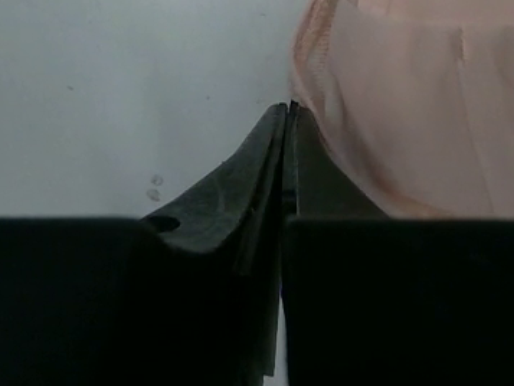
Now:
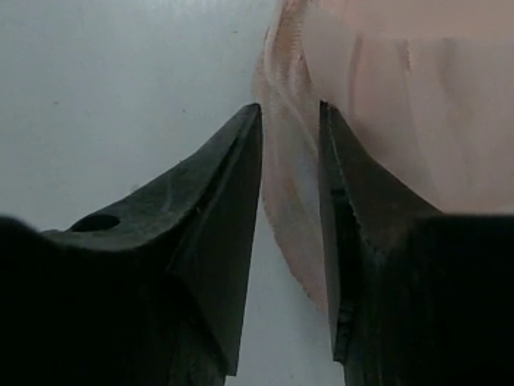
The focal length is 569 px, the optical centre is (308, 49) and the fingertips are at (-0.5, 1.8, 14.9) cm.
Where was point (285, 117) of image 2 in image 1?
[322, 109]
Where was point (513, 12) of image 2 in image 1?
out of view
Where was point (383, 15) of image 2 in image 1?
[433, 1]
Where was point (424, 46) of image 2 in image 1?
[480, 34]
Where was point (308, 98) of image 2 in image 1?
[342, 91]
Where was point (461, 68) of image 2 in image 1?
out of view
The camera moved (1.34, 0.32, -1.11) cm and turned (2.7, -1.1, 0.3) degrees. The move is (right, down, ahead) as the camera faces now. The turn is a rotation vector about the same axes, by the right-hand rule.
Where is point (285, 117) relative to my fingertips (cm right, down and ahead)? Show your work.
Same point in image 1: (322, 109)
Lens distortion: small
Corrected for the turn = (322, 109) rotated by (-2.7, 1.1, -0.3) degrees = (333, 136)
Disparity in x = 333 − 285 = 48 px
Pixels from centre = 333 − 308 = 25 px
Depth = (focal length × move right − pixels from centre × move ahead) ÷ disparity = (569 × 1.34 − 25 × (-1.11)) ÷ 48 = (762.46 − (-27.75)) ÷ 48 = 790.21 ÷ 48 = 16.5 cm
Right of the camera = (x − centre x) × depth ÷ focal length = (285 − 308) × 16.5 ÷ 569 = -0.7 cm
Down from the camera = (y − centre y) × depth ÷ focal length = (117 − 49) × 16.5 ÷ 569 = 2.0 cm
From the fingertips = (right, down, depth) − fingertips = (-0.7, 2.0, 16.5) − (-0.5, 1.8, 14.9) = (-0.2, 0.2, 1.6) cm
Between the fingers? maybe
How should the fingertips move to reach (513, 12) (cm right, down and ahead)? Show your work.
Same point in image 1: out of view, so can't triangulate
Estimated depth ≈ 13.4 cm
Right of the camera = (x − centre x) × depth ÷ focal length = (513 − 308) × 13.4 ÷ 569 = 4.8 cm
Down from the camera = (y − centre y) × depth ÷ focal length = (12 − 49) × 13.4 ÷ 569 = -0.9 cm
From the fingertips = (right, down, depth) − fingertips = (4.8, -0.9, 13.4) − (-0.5, 1.8, 14.9) = (5.3, -2.7, -1.5) cm
Between the fingers? no
